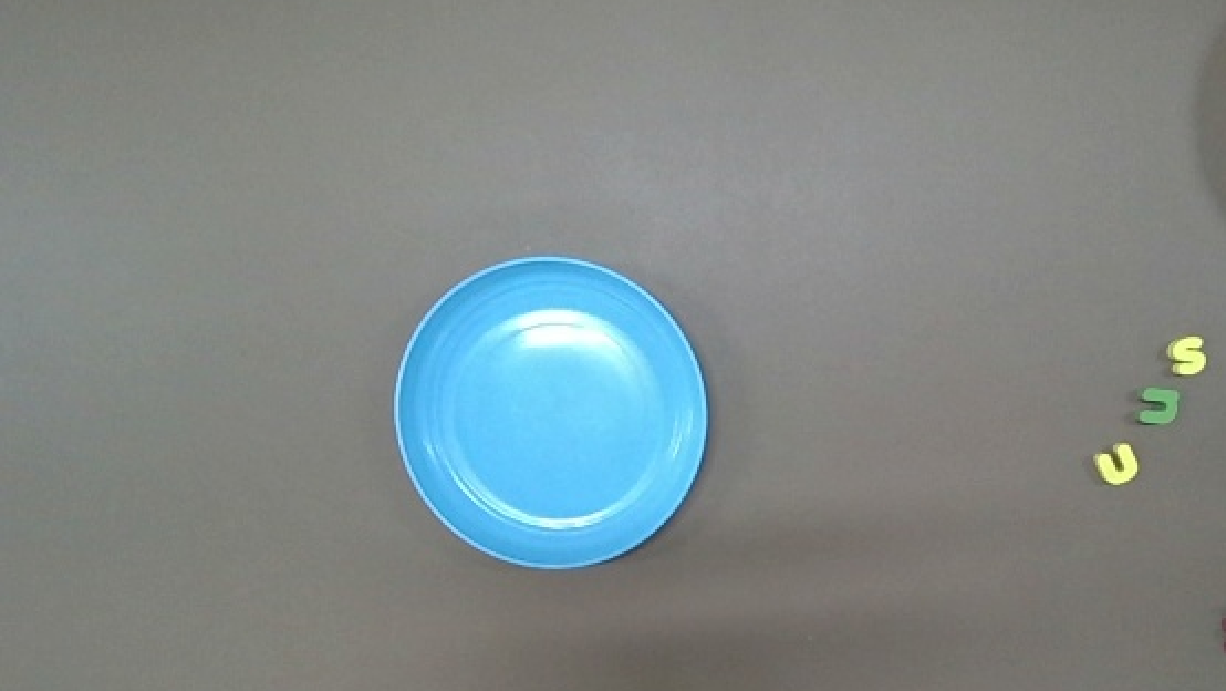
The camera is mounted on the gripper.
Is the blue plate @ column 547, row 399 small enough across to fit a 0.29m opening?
yep

